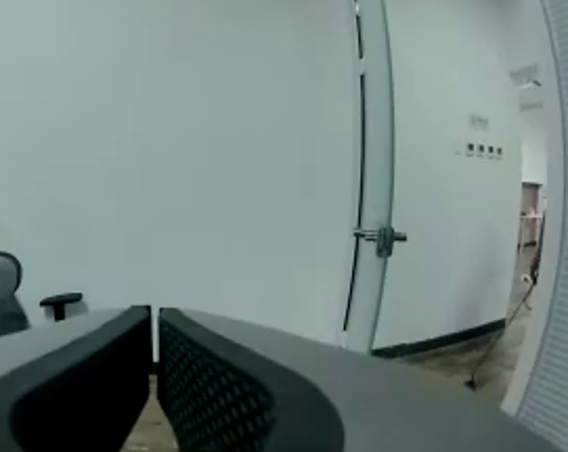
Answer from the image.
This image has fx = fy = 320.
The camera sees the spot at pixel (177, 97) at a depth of 138 cm.
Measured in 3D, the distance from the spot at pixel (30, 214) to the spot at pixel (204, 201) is 88 cm.
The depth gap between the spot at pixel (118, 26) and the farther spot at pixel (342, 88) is 39 cm.
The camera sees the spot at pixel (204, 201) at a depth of 151 cm.
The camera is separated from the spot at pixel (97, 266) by 136 cm.
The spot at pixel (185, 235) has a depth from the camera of 150 cm.
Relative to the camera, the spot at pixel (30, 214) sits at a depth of 119 cm.
